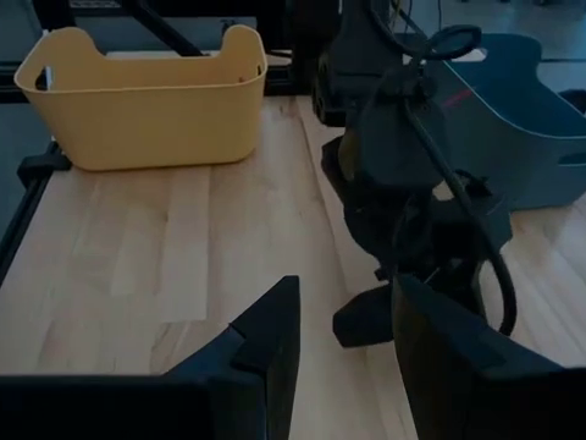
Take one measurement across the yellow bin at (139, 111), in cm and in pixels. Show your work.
Physical size ≈ 24.9 cm
Edges: (30, 100), (263, 96)
Size in the image = √((263 - 30)² + (100 - 96)²) = 233 px
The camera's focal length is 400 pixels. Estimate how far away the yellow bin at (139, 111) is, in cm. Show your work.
Depth = focal length × physical size / size in the image = 400 × 24.9 / 233 = 42.7 cm
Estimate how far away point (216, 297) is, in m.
0.383
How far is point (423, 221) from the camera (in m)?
0.290
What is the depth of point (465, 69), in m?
0.619
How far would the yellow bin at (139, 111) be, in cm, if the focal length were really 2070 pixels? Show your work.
Depth = focal length × physical size / size in the image = 2070 × 24.9 / 233 = 221.2 cm
